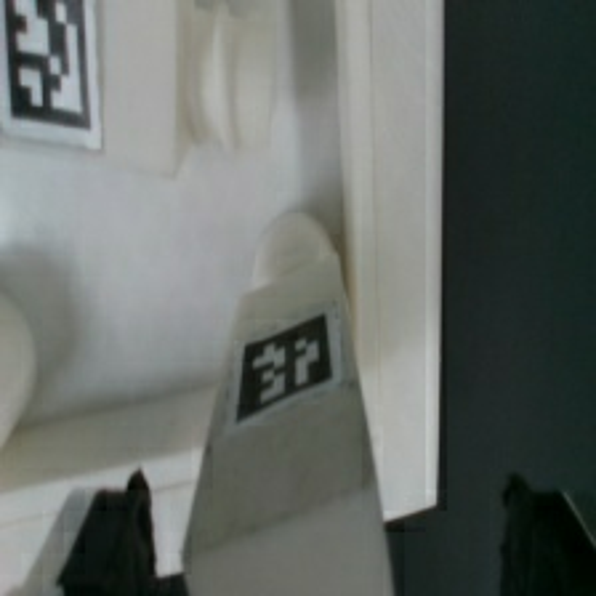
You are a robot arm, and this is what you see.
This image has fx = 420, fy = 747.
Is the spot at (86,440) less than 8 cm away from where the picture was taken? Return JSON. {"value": false}
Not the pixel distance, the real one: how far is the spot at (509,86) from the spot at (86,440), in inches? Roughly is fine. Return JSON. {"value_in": 7}
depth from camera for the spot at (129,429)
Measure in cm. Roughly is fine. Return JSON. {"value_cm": 15}
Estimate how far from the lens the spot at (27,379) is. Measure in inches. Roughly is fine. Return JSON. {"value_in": 6}
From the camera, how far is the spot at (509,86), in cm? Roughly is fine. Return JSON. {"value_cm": 15}
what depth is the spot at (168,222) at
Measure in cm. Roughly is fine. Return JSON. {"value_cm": 15}
